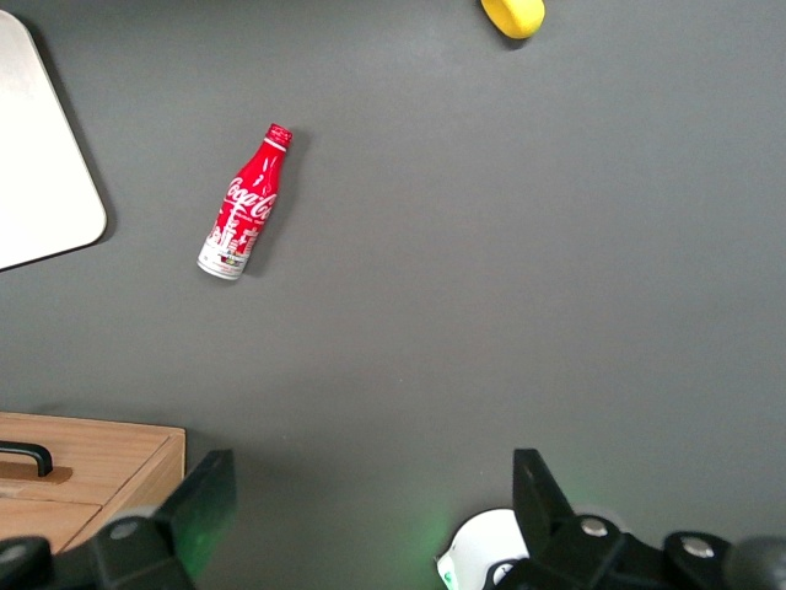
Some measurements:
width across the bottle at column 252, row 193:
2 in.
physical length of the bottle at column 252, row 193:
8 in.
